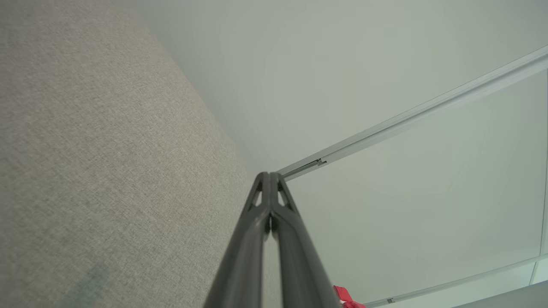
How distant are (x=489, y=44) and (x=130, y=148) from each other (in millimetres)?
720

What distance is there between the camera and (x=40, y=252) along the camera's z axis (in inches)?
4.60

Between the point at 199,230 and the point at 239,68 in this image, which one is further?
the point at 239,68

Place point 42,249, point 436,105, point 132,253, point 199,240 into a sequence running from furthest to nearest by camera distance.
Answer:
point 436,105
point 199,240
point 132,253
point 42,249

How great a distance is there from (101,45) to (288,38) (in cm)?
42.6

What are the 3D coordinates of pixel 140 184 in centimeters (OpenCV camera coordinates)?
(-12.2, 3.3, 19.5)

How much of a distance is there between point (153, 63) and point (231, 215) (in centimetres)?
25.0

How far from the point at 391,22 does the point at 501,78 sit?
0.303 m

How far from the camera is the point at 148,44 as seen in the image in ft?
1.049

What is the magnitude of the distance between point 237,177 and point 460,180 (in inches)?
27.76

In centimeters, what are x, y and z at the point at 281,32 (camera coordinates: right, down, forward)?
(2.6, -30.0, 53.7)

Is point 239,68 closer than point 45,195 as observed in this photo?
No

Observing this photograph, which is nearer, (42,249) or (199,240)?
(42,249)

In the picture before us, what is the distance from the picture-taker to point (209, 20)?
21.09 inches

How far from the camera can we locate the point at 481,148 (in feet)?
1.936

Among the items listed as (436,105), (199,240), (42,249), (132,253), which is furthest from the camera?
(436,105)

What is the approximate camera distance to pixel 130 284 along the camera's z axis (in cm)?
15.2

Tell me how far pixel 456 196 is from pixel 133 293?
87.3 centimetres

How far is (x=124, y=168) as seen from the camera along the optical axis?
188 millimetres

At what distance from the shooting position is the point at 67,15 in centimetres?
20.8

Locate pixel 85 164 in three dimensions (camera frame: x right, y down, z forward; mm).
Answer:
(-145, 12, 160)

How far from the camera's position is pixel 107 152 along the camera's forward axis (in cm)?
18.0

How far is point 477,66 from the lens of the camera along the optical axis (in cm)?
47.6
